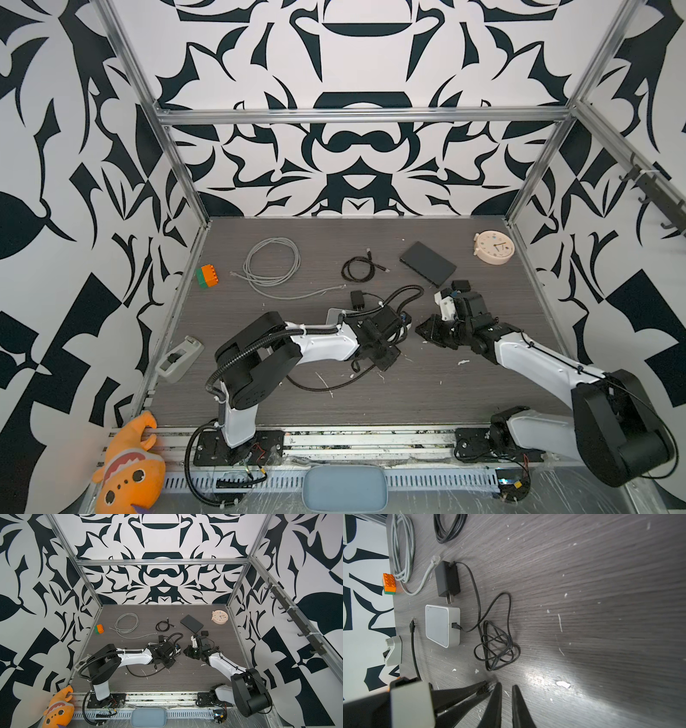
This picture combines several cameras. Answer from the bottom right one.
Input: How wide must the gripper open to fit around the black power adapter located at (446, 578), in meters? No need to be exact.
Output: Just about 0.04m.
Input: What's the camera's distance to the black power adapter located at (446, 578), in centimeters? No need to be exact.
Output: Around 20cm.
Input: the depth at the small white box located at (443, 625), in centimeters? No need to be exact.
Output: The camera is 22cm from the small white box located at (443, 625).
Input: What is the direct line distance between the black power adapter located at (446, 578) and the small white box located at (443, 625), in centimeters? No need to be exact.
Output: About 8cm, straight-line.
